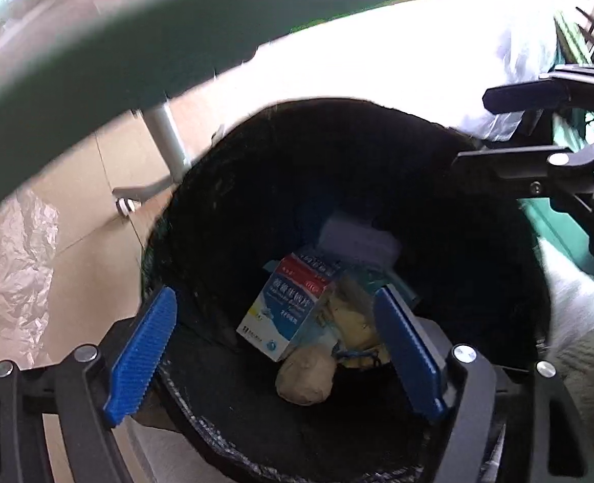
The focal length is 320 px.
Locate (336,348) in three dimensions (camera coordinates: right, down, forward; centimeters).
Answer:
(3.8, 10.0, 28.2)

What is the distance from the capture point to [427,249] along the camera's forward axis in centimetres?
27.0

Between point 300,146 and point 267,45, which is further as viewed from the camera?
point 300,146

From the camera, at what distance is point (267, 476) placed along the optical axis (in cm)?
10.8

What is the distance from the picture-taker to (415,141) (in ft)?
0.681

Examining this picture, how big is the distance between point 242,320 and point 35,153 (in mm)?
209

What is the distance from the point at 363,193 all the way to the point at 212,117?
101.2 cm

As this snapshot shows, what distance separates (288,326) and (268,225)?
8.2 centimetres

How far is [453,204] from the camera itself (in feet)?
0.717

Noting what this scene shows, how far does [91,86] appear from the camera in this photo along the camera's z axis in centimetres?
7.2

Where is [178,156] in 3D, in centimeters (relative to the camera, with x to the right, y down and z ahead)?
(-27.1, -19.2, 66.8)

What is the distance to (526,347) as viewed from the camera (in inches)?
5.53

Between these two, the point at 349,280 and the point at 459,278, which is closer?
the point at 459,278

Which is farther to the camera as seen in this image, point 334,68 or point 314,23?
point 334,68

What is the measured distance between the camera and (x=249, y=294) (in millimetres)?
267

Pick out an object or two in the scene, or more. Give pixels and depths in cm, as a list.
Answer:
- black bin (224, 165): 18.6 cm

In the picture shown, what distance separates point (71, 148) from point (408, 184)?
22.6 cm

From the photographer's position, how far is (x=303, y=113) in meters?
0.197
